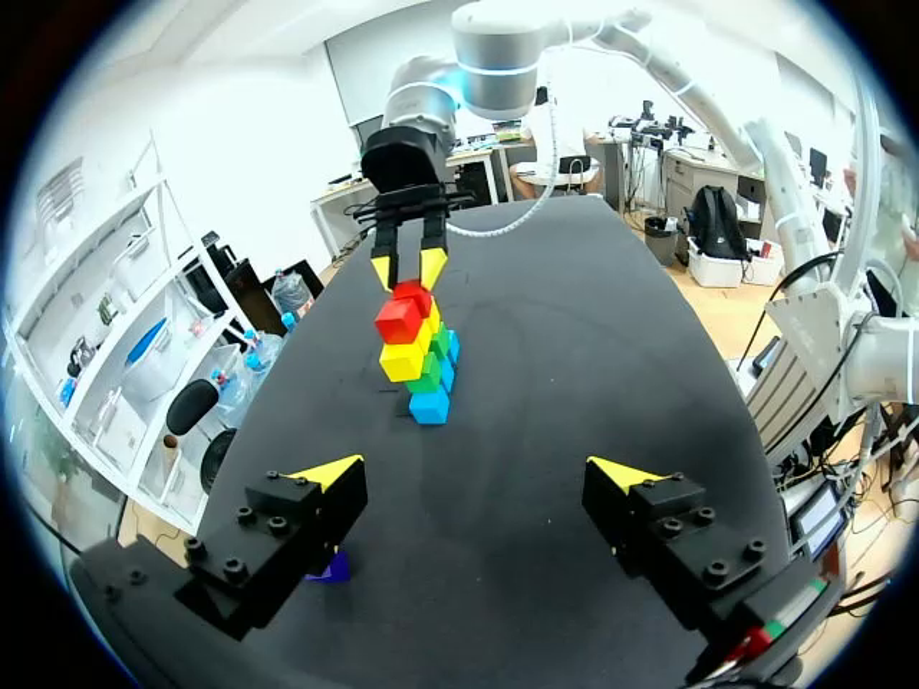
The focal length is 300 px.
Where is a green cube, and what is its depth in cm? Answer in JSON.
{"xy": [428, 381], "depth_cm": 29.1}
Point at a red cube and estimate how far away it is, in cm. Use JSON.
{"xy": [407, 290], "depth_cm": 28.4}
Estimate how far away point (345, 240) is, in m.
3.022
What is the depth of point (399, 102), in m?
0.262
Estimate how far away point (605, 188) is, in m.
2.493
